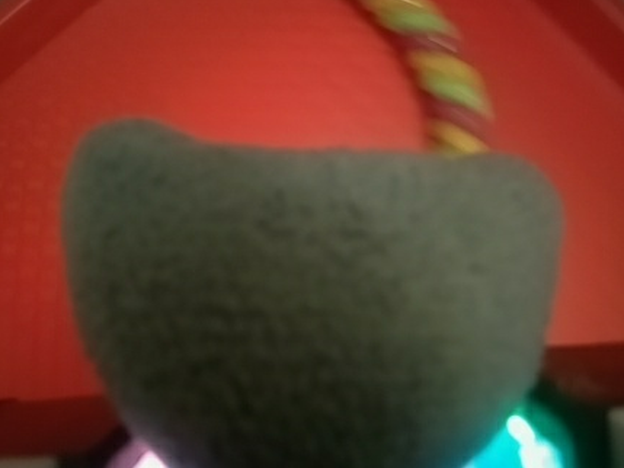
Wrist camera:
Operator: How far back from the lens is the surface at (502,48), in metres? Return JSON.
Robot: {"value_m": 0.189}
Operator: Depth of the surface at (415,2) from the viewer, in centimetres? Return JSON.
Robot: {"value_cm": 17.6}
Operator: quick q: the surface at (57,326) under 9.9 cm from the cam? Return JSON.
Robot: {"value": false}
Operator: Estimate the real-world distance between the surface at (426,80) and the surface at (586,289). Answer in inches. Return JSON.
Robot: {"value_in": 3.9}
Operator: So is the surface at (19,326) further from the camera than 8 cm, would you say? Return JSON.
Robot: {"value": true}
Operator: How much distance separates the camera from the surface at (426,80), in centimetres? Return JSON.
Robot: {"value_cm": 17.5}
